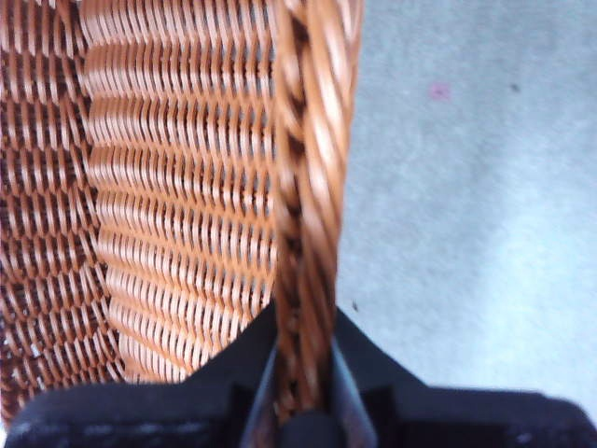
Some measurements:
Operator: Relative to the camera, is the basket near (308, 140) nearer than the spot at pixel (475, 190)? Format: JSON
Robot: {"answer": true}
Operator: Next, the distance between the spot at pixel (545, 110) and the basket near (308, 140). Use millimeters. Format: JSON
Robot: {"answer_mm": 185}
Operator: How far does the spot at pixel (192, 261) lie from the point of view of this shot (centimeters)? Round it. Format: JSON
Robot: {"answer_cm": 19}
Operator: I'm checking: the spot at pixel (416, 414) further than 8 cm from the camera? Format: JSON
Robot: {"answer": false}
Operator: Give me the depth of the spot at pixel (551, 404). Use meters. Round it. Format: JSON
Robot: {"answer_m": 0.06}
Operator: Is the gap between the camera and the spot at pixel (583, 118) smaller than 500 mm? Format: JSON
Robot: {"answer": true}
